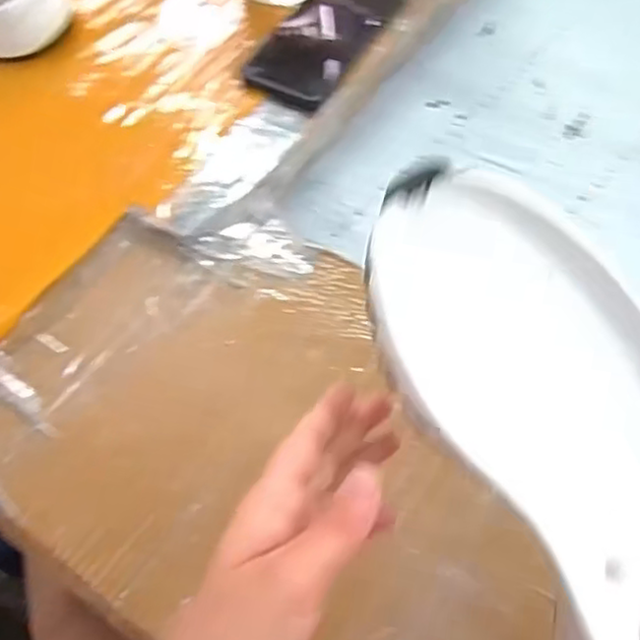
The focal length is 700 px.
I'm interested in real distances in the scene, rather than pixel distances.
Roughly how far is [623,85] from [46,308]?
0.521 m

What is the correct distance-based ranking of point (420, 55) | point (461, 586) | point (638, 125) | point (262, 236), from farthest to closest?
point (420, 55) → point (638, 125) → point (262, 236) → point (461, 586)

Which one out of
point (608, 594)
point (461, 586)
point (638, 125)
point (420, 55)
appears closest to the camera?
point (608, 594)

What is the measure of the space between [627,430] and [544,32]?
52.6cm

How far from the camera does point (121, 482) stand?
0.427m

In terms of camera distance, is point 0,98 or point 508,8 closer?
point 0,98

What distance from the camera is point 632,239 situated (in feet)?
1.748

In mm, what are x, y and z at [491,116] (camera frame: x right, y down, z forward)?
(152, -179, 619)

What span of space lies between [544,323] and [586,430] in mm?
44

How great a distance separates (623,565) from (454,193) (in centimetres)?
15.7

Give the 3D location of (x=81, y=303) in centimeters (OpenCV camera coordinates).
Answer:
(-16.9, -1.1, 49.6)

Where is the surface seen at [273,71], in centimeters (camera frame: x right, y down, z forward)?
(-4.8, -25.4, 72.0)

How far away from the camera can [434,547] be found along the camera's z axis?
38.3cm

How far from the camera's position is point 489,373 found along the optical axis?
0.274 m

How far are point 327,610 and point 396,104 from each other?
1.425 ft

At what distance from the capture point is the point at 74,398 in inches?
18.14

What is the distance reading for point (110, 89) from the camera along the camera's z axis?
0.612 meters

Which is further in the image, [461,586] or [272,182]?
[272,182]

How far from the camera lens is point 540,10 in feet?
2.267

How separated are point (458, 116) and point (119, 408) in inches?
15.13

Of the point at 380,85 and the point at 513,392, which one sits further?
the point at 380,85

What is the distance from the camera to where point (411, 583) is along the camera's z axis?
14.82 inches

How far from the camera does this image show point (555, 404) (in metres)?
0.270
